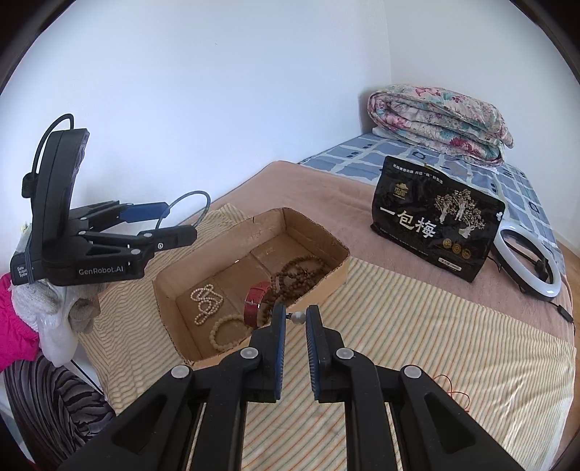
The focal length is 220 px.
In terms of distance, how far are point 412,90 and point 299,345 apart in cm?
111.3

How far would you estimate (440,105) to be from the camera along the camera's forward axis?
2.137 feet

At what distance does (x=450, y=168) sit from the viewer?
2.253 ft

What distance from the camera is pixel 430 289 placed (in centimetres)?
30.2

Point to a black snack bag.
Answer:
(435, 225)

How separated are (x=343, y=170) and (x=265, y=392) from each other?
71.0cm

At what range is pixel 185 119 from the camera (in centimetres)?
41.7

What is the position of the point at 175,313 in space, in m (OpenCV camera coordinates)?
(-0.180, 0.096, 0.302)

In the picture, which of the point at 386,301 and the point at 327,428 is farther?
the point at 386,301

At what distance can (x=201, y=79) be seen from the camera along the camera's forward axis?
0.385m

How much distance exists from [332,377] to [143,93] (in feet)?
1.829

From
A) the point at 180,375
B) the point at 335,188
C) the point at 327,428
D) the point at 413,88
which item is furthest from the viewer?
the point at 413,88

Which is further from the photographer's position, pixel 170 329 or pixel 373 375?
pixel 170 329

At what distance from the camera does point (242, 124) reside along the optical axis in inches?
21.37

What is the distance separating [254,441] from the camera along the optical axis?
7.24 inches

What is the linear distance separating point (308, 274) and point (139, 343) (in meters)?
0.308

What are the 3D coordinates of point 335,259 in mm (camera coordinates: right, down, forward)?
(67, 11, 340)

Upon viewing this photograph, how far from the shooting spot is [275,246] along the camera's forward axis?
0.403 m

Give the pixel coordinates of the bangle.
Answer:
(189, 210)
